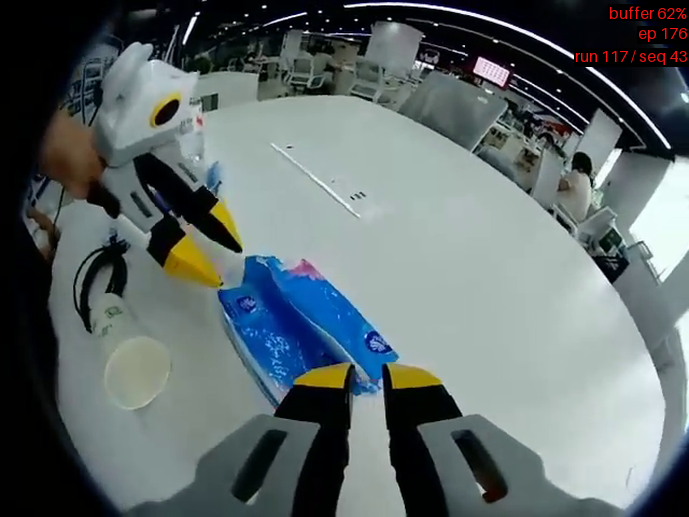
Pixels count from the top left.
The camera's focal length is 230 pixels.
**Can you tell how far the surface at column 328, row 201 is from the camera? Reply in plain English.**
Relative to the camera, the surface at column 328, row 201 sits at a depth of 13 inches.

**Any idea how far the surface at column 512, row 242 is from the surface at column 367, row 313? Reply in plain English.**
The surface at column 512, row 242 and the surface at column 367, row 313 are 14 inches apart.

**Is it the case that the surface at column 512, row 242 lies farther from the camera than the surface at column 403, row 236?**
yes

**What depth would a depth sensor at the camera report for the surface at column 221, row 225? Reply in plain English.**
The distance from the camera to the surface at column 221, row 225 is 7 inches.

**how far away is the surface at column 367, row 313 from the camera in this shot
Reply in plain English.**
In camera coordinates, the surface at column 367, row 313 has a depth of 9 inches.

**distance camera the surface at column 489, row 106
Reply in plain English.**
The range from the camera to the surface at column 489, row 106 is 25 inches.

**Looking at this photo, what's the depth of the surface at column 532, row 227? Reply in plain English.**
From the look of it, the surface at column 532, row 227 is 18 inches from the camera.

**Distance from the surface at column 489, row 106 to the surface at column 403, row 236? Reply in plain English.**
As the crow flies, the surface at column 403, row 236 to the surface at column 489, row 106 is 32 inches.

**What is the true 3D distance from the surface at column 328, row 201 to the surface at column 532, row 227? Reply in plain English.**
The surface at column 328, row 201 and the surface at column 532, row 227 sit about 20 inches from each other.

